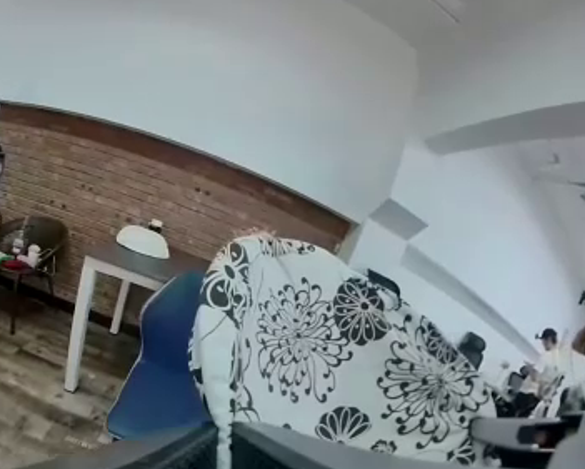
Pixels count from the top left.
> Is it pixel (47, 297) or pixel (79, 311) that's farther from the camera?
Pixel (47, 297)
> Tell me by how much pixel (189, 254) is farther from the camera than pixel (12, 379). A rough figure will do.
1.0m
> What's the range from the camera to pixel (127, 141)? A rough figure will do.
1.5m
> Along the viewing direction, how far away is pixel (369, 322)? A rough figure will do.
0.2m
> What depth would a depth sensor at the camera report for pixel (40, 281)? A rough figure will do.
1.3m
> Length of the straight line joining pixel (40, 281) and pixel (12, 379)? A rough figure will do.
1.0m
